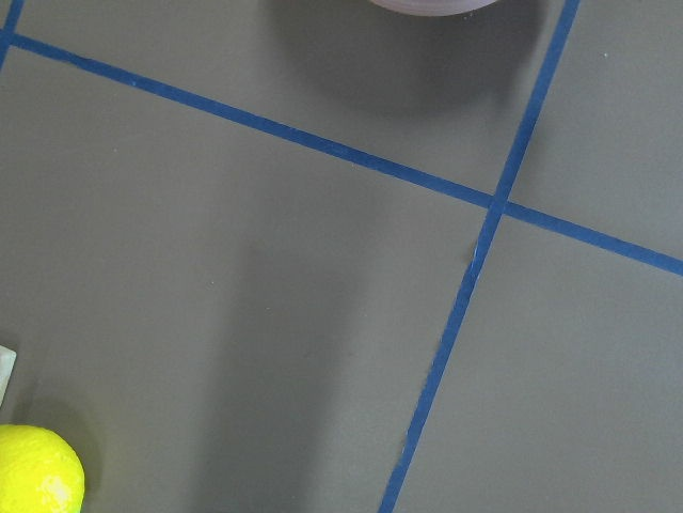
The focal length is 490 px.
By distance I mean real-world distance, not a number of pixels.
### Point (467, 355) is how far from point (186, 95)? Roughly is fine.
286 millimetres or so.

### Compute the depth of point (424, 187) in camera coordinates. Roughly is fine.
It's 361 millimetres away.

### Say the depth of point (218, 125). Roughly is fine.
Roughly 373 millimetres from the viewpoint.

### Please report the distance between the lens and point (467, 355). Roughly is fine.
About 358 millimetres from the camera.

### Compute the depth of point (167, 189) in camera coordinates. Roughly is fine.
Point (167, 189) sits about 376 millimetres away.

